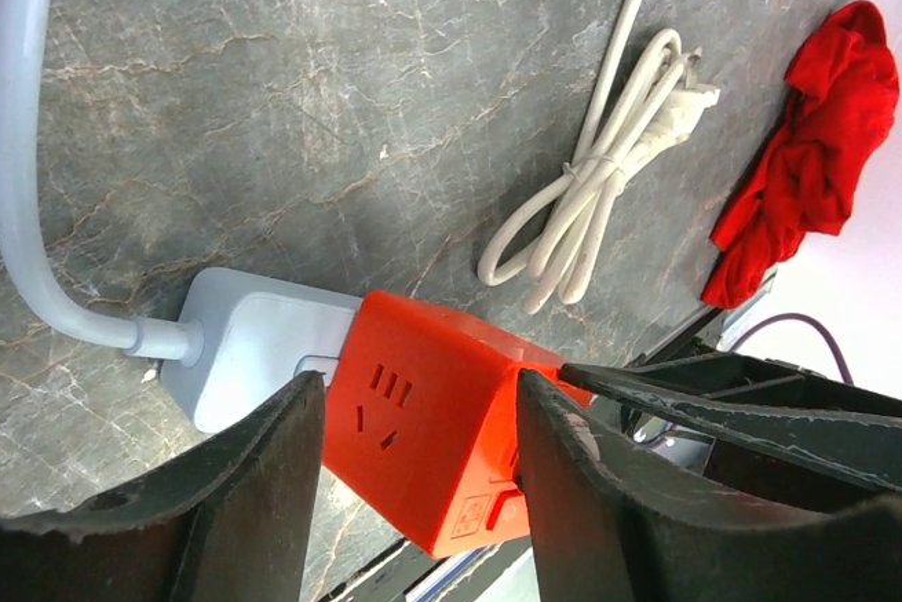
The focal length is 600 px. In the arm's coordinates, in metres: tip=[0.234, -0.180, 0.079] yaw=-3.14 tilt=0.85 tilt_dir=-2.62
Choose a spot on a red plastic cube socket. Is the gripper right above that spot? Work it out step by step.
Red plastic cube socket: pixel (422, 398)
Spot straight below the gripper: (310, 314)
Error right in the picture ≈ 0.011 m
Error up in the picture ≈ -0.018 m
Picture right, in the arm's axes = (cos(yaw), sin(yaw)) = (cos(-3.14), sin(-3.14)) = (-1.000, -0.002)
Picture up, in the arm's axes = (-sin(yaw), cos(yaw)) = (0.002, -1.000)
Move = error right · picture right + error up · picture up = 0.011 · (-1.000, -0.002) + (-0.018) · (0.002, -1.000) = (-0.011, 0.018) m
Target = tip + move = (0.234, -0.180) + (-0.011, 0.018) = (0.223, -0.162) m
Length of the move = √((-0.011)² + 0.018²) = 0.021 m
Lined up (within 0.02 m)? 0.021 ≥ 0.02, so no
